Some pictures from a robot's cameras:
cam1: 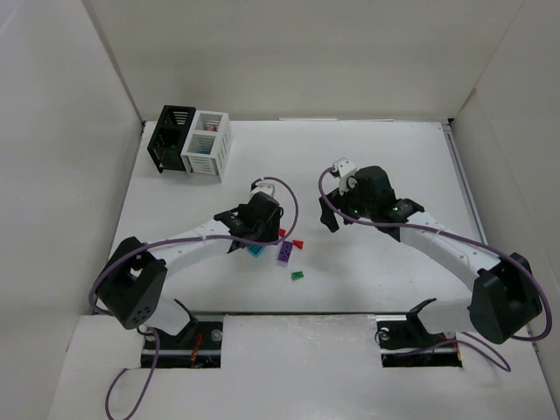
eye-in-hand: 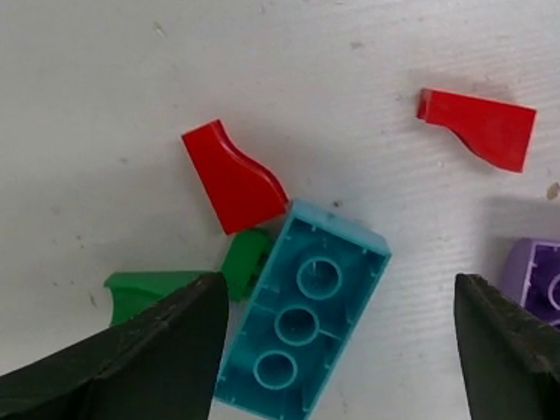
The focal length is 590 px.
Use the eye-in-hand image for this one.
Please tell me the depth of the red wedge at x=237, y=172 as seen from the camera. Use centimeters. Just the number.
17.2
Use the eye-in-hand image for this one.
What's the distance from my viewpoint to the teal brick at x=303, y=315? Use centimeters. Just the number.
17.8
